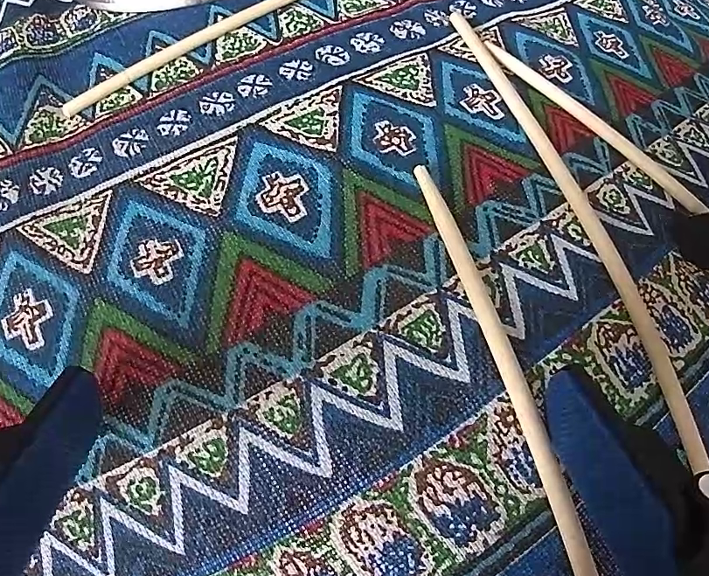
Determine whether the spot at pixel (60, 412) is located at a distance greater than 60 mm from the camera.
yes
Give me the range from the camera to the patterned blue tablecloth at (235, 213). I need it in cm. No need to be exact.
Around 14 cm.
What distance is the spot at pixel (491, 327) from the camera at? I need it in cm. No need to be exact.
Looks like 13 cm.
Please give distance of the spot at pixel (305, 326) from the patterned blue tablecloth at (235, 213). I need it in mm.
Roughly 37 mm in a straight line.
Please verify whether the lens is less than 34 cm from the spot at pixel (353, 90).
yes
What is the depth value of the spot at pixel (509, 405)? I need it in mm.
It's roughly 118 mm from the lens.
